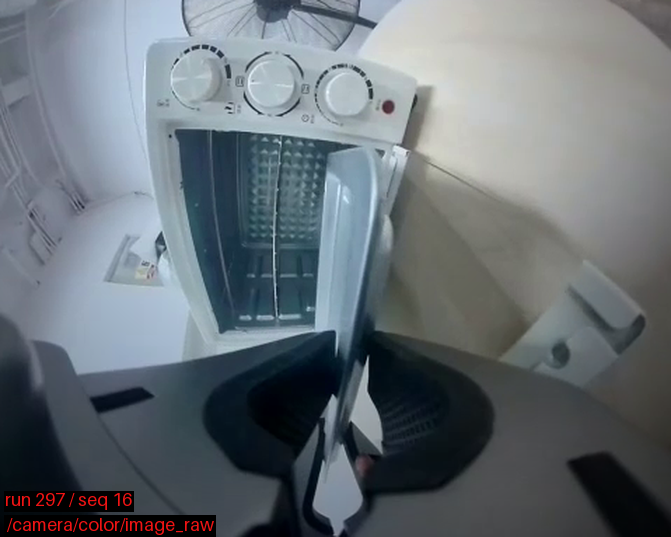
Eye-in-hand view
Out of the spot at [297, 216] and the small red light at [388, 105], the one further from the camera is the spot at [297, 216].
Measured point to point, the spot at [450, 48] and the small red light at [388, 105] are 3.7 inches apart.
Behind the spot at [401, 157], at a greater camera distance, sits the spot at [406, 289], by 2.3 inches.
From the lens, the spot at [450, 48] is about 4.7 inches away.
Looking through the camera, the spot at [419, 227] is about 8.1 inches away.
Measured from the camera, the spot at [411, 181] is 8.3 inches away.
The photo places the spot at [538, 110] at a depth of 2.9 inches.
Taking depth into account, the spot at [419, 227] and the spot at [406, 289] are 2.8 inches apart.
